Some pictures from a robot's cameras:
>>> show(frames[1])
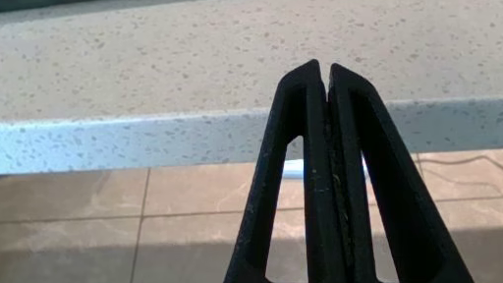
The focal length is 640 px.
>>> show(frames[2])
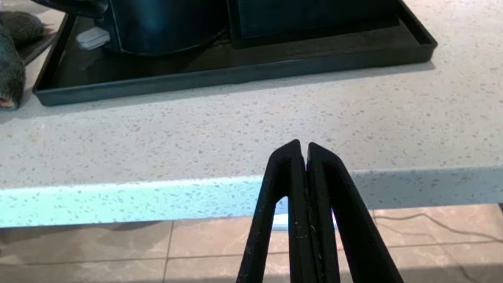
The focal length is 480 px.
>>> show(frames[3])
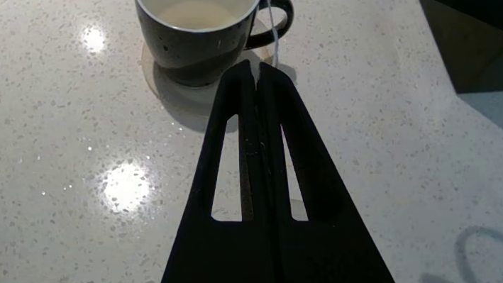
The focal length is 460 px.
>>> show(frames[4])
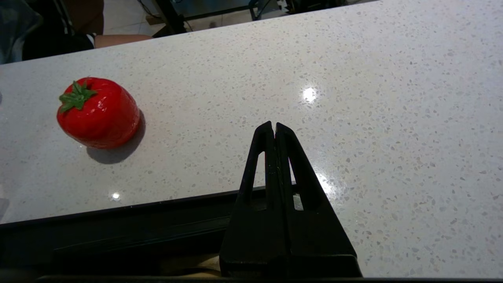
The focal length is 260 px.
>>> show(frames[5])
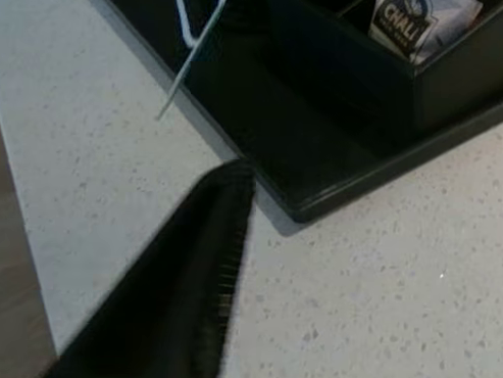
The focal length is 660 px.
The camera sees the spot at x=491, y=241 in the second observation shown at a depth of 1319 mm.
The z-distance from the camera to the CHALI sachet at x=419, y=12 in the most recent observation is 385 mm.
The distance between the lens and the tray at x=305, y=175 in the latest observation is 402 mm.
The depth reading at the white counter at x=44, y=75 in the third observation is 375 mm.
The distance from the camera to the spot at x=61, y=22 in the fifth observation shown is 590 mm.
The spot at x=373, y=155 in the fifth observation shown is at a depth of 402 mm.
